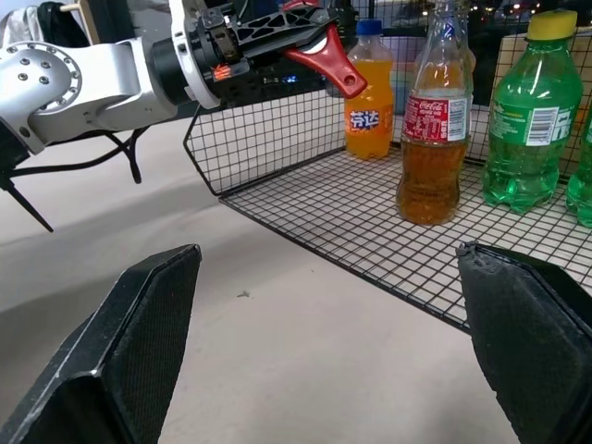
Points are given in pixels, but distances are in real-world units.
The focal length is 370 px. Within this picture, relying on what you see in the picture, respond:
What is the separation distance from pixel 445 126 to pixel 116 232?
30.9 centimetres

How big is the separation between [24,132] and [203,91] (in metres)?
0.123

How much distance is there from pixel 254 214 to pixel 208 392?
0.199 meters

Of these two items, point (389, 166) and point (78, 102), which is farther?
point (389, 166)

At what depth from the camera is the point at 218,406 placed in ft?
0.597

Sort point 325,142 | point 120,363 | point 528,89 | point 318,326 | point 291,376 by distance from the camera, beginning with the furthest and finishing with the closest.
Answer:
point 325,142 → point 528,89 → point 318,326 → point 291,376 → point 120,363

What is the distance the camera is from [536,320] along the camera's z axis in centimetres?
6.7

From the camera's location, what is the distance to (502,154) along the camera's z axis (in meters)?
0.310

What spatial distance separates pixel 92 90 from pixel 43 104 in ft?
0.106

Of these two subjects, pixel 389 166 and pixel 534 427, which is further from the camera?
pixel 389 166

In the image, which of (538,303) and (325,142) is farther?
(325,142)

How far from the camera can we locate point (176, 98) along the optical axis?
10.97 inches

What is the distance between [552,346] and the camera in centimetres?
6.3

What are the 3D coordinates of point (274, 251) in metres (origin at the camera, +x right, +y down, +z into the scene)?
(-0.014, 0.025, 0.304)

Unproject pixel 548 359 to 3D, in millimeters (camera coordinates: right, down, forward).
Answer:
(46, 25, 64)

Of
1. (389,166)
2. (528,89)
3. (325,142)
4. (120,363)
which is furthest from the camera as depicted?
(325,142)

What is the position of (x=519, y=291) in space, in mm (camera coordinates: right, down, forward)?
(46, 14, 73)

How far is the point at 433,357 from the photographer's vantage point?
19.9 centimetres

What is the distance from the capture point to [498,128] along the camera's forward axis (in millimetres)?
305

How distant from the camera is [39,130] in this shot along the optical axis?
25.1cm

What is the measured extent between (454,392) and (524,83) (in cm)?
24.0

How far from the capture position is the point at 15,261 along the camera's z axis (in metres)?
0.319
